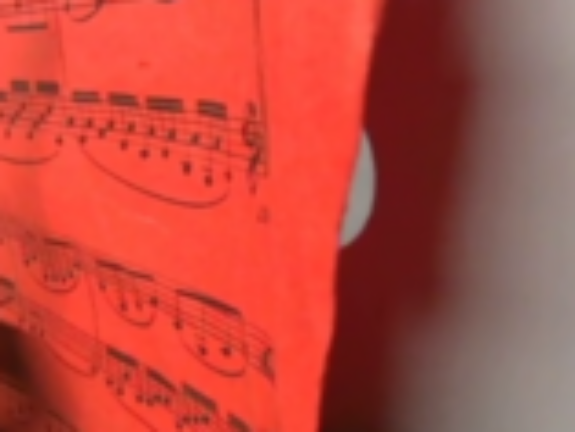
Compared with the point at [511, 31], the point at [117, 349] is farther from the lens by 2.7 in.
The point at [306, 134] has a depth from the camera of 3.2 in.
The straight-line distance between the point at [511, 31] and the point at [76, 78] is 3.1 in.
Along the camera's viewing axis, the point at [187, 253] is 4.3 in out.
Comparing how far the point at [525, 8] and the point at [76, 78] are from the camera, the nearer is the point at [525, 8].
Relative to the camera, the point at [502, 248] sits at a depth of 2.7 in.
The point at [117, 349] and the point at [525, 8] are 3.8 in apart.
